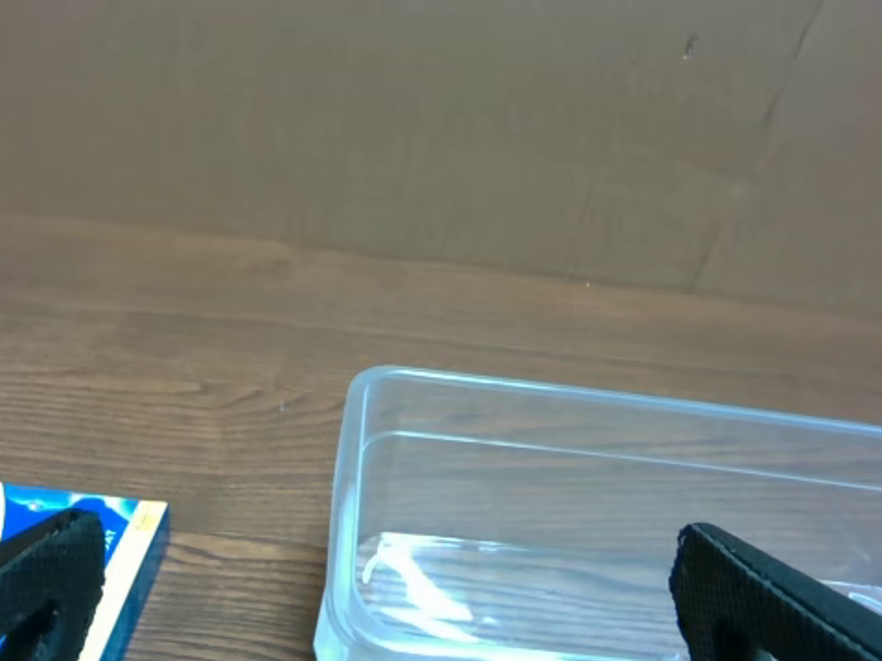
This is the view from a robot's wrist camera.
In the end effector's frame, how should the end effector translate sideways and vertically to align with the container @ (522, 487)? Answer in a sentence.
Shift 68 mm to the right and 128 mm down.
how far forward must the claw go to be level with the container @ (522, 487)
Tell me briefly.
Around 163 mm forward.
